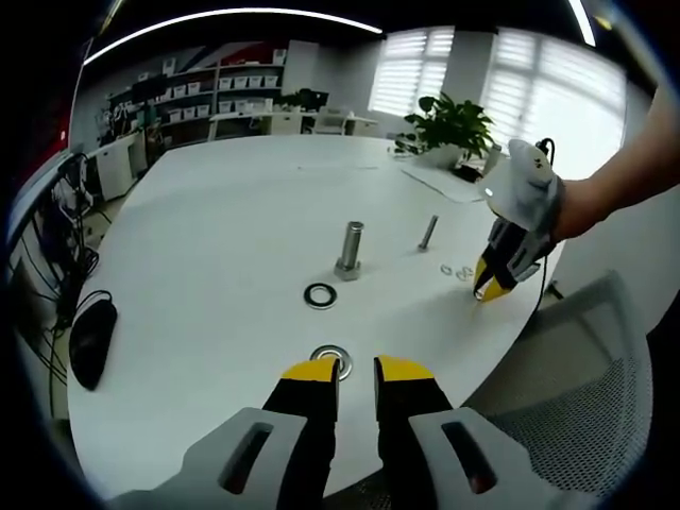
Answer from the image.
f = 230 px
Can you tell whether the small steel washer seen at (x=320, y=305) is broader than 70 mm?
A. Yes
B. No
B. No
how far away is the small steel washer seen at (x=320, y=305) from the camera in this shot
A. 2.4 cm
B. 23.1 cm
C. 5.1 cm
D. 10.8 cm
B. 23.1 cm
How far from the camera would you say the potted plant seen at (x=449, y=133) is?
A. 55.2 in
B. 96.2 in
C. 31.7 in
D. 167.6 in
C. 31.7 in
